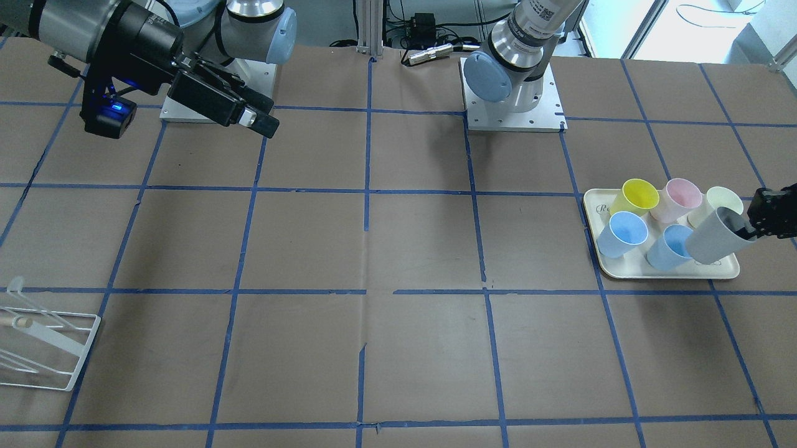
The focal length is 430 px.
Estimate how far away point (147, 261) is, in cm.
86.3
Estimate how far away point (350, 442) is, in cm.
72.1
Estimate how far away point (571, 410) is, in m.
0.762
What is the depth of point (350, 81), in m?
1.143
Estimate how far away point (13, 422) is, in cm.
70.8
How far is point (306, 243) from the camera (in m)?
0.900
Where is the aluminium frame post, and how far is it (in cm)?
(370, 42), 116.0 cm
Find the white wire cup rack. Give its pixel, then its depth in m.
(40, 348), 0.769 m
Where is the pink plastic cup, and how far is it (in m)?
(669, 208), 0.911 m
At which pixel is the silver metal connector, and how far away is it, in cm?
(433, 52), 118.4 cm
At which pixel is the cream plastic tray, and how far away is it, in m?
(639, 228), 0.868 m
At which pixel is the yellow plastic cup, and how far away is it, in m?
(637, 196), 0.944 m
